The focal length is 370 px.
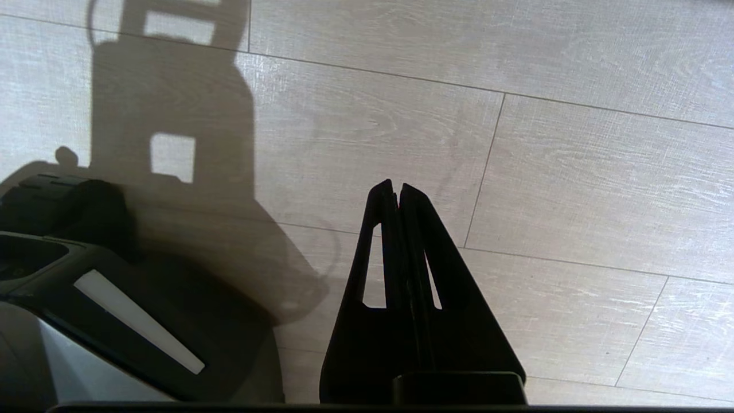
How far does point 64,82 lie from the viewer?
409 millimetres

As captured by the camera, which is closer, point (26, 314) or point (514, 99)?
point (26, 314)

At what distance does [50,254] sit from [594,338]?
61.2cm

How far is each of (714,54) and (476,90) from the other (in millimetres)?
245

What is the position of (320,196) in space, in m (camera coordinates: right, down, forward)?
(-0.059, -0.014, 0.447)

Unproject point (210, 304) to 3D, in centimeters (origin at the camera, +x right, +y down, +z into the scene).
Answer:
(-19.4, 11.8, 44.9)

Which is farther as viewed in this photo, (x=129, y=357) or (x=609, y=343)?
(x=609, y=343)

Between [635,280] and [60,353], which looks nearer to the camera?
[60,353]

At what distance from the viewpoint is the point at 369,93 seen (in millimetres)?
405

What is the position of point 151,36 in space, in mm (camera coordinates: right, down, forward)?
(-234, -183, 391)

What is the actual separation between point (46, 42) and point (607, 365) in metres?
0.80

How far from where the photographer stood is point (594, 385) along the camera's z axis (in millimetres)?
528

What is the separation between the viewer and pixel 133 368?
10.20 inches

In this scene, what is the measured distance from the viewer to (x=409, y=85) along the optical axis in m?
0.40

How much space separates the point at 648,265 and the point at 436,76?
1.183 feet

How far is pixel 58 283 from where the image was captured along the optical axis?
0.820 ft

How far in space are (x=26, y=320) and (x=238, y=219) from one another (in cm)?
24.1

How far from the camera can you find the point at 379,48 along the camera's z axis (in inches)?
15.28

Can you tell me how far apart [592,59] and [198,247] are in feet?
1.67

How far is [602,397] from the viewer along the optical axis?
53.8 centimetres

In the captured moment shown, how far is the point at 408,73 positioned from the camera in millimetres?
396
